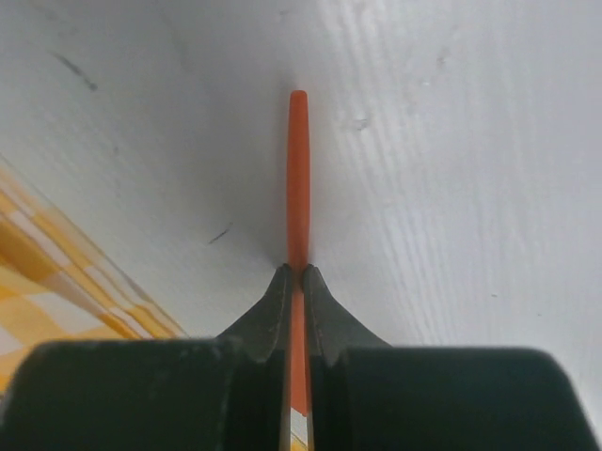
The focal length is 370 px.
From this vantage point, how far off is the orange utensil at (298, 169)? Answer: Approx. 12.2 cm.
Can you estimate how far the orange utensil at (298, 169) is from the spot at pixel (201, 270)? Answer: Approx. 6.1 cm.
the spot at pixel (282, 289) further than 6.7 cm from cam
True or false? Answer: True.
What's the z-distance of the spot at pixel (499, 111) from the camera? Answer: Approx. 11.9 cm.
